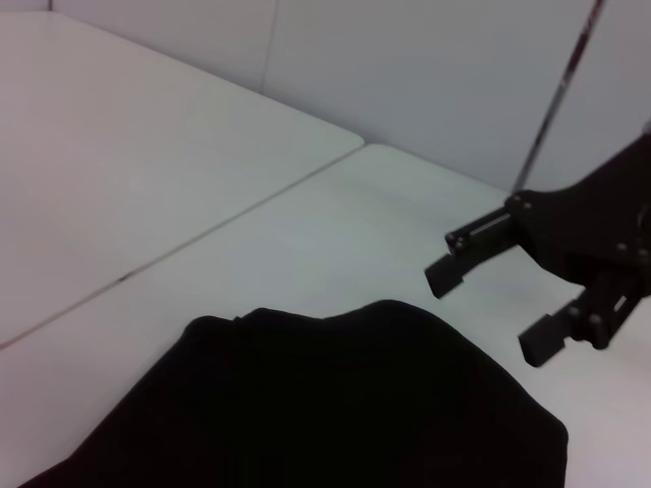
Looking at the spot at (425, 367) and the spot at (161, 82), what sits nearer the lens is the spot at (425, 367).
The direct distance between the shirt at (306, 406) and the spot at (444, 428) works out to 3.3 inches.
In this image, the depth of the spot at (134, 224) is roughly 20.4 inches.
The distance between the lens and the shirt at (306, 406) is 14.3 inches.
The estimated depth of the spot at (298, 264) from the camera is 20.5 inches.
